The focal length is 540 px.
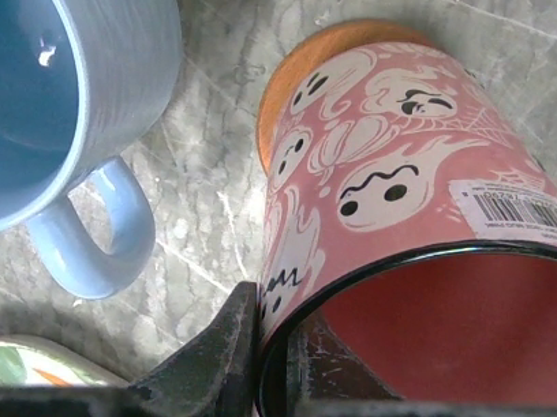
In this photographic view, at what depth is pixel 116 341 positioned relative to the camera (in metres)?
0.28

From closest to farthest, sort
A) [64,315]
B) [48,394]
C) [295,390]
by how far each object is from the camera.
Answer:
[48,394] → [295,390] → [64,315]

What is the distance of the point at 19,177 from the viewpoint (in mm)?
179

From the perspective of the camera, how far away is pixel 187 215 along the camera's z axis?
248 millimetres

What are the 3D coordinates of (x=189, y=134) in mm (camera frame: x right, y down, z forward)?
(-38, -32, 232)

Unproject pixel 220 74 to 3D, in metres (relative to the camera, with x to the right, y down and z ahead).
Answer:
(-0.023, -0.055, 0.221)

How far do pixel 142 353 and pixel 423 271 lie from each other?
0.17 metres

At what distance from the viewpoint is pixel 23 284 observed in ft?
0.87

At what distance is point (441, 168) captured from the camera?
0.372 feet

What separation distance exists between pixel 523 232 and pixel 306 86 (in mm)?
108

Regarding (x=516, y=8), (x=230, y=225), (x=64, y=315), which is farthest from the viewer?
(x=64, y=315)

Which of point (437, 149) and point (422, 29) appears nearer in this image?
point (437, 149)

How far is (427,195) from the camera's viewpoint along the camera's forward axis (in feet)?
0.35

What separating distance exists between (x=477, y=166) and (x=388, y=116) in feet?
0.11

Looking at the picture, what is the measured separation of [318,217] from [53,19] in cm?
14.8

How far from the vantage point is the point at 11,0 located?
7.99 inches

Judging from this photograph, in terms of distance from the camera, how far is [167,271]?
10.26 inches

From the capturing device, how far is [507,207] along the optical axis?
0.333ft

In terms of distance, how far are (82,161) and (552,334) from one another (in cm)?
13.5

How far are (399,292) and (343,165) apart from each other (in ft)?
0.21

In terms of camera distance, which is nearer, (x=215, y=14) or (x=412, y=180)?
(x=412, y=180)

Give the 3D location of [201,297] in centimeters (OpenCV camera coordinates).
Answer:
(-3.8, 4.5, 26.6)

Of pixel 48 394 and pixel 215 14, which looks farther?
pixel 215 14
